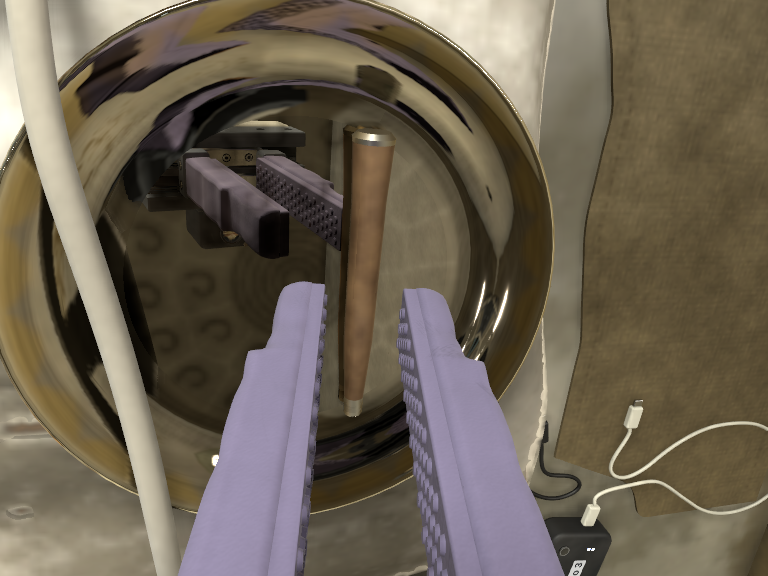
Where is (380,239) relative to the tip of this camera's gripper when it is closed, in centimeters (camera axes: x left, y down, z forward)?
(-0.5, -2.1, 2.2)

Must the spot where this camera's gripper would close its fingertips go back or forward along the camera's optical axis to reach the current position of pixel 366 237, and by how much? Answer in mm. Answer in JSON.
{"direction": "forward", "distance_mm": 19}

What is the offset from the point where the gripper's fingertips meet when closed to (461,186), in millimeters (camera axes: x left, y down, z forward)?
(-30, -39, 32)

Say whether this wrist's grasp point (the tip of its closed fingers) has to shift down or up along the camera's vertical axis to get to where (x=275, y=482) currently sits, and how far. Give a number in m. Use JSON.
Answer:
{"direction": "down", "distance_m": 0.021}

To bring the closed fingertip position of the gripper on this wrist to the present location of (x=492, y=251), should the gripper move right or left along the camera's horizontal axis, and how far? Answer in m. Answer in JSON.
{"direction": "right", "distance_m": 0.041}

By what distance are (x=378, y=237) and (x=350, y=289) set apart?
1.9 centimetres

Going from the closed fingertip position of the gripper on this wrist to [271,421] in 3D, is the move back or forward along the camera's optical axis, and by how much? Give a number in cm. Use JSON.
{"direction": "back", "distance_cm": 6.3}

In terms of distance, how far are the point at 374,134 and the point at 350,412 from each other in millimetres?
93

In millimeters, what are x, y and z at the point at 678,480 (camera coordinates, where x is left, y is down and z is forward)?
(-263, 172, 568)

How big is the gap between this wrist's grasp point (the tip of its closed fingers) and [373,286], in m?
0.028

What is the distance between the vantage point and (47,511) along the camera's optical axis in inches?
8.61

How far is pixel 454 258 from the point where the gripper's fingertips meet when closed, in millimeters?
54

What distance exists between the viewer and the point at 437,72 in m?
0.175

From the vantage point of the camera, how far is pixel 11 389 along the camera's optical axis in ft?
0.631

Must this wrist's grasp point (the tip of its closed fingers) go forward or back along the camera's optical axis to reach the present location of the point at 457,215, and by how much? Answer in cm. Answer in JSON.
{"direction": "forward", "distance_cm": 3.6}

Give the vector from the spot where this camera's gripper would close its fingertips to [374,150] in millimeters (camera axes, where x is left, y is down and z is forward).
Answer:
(-3, -45, 8)

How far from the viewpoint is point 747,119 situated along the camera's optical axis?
0.440 meters

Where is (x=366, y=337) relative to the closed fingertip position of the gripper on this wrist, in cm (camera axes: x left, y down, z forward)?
(0.0, 0.9, 3.4)

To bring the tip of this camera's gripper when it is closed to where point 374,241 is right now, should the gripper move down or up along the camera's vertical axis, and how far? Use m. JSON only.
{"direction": "up", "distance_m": 0.021}
